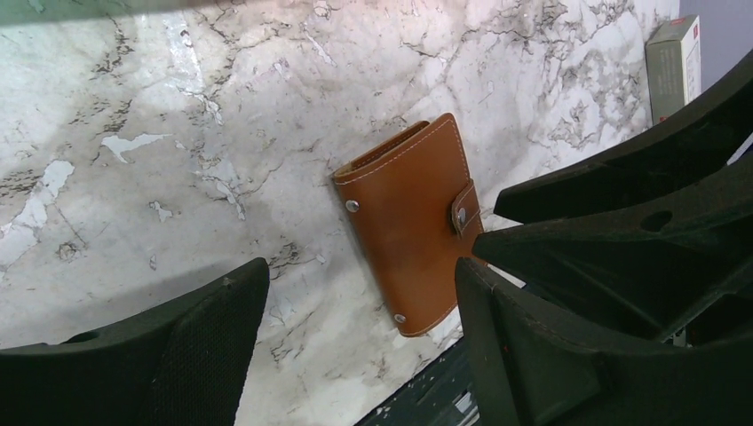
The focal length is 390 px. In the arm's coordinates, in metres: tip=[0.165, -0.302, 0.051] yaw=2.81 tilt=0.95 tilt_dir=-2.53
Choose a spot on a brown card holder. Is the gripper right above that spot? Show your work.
Brown card holder: at (406, 190)
Going straight down, the gripper lands at: (305, 246)
Offset right in the image ≈ 0.043 m
Offset up in the image ≈ 0.025 m
Image right, in the arm's axes = (cos(yaw), sin(yaw)) = (cos(2.81), sin(2.81)) = (-0.946, 0.326)
Image up, in the arm's axes = (-sin(yaw), cos(yaw)) = (-0.326, -0.946)
Move = offset right × image right + offset up × image up = 0.043 × (-0.946, 0.326) + 0.025 × (-0.326, -0.946) = (-0.049, -0.010) m
New position = tip + move = (0.165, -0.302) + (-0.049, -0.010) = (0.116, -0.312) m
Length of the move = √((-0.049)² + (-0.010)²) = 0.050 m
Lined up (within 0.02 m)? 0.050 ≥ 0.02, so no
